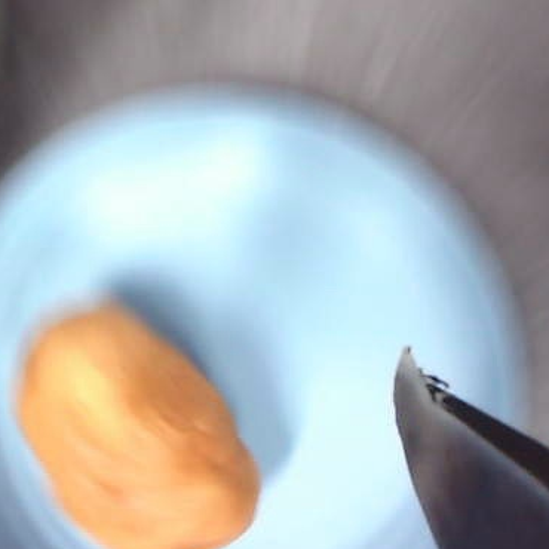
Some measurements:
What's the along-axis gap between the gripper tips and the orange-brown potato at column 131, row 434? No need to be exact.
51 millimetres
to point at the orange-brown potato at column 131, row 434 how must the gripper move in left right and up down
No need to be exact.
Left 18 millimetres; down 48 millimetres
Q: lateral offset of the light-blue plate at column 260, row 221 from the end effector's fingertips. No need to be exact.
Right 25 millimetres
